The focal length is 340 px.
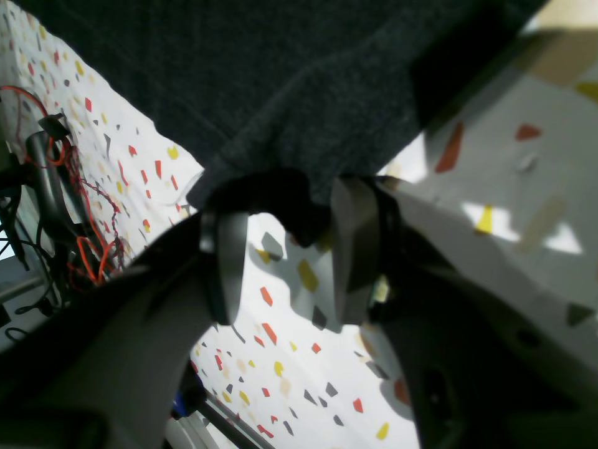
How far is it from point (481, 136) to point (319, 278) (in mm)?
81

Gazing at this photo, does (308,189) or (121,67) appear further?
(121,67)

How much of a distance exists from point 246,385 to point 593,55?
0.25 meters

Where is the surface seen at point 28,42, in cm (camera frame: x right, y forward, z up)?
(-24.8, 30.7, 16.7)

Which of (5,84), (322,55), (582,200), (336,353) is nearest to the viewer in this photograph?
(582,200)

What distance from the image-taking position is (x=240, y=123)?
13.8cm

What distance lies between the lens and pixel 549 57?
6.9cm

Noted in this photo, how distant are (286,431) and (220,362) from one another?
0.07 metres

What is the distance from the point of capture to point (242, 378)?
0.786 ft

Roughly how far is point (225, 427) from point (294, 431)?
90mm

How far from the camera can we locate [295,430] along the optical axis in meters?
0.21

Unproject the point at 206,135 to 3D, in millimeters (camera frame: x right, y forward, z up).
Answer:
(-43, 157, 41)

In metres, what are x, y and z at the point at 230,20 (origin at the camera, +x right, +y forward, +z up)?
(-0.024, 0.120, 0.072)

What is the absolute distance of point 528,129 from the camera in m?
0.08

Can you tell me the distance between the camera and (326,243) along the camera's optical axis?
129 mm

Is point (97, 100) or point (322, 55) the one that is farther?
point (97, 100)

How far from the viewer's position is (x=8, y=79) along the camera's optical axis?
1.382ft

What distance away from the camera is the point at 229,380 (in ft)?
0.85

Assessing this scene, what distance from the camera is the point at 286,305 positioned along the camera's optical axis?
6.48 inches

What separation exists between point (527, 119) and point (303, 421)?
19.0 centimetres

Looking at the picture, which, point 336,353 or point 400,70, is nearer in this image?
point 400,70

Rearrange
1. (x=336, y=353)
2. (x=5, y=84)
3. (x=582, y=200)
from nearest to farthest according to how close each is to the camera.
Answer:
(x=582, y=200)
(x=336, y=353)
(x=5, y=84)
